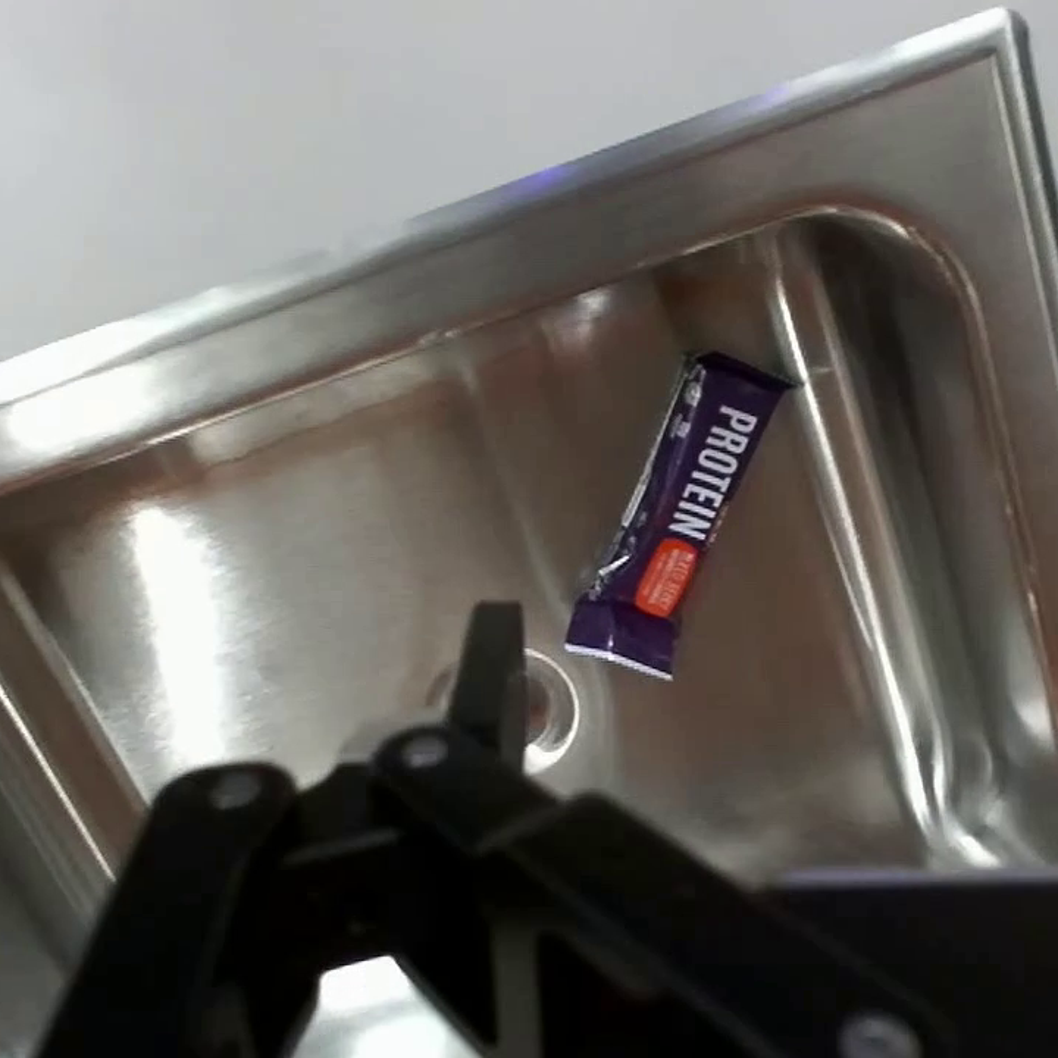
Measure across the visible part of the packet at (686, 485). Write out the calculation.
True size ≈ 13.5 cm
Opposite edges: (614, 661), (738, 361)
Size in the image = √((738 − 614)² + (661 − 361)²) = 325 px
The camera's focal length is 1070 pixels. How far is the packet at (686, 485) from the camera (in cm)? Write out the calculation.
Distance = focal length × true size ÷ size in the image = 1070 × 13.5 ÷ 325 = 44.4 cm
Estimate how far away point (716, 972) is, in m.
0.08
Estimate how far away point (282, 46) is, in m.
0.30
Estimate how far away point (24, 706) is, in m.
0.44
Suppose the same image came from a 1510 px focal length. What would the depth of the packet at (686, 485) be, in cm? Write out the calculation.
Distance = focal length × true size ÷ size in the image = 1510 × 13.5 ÷ 325 = 62.7 cm
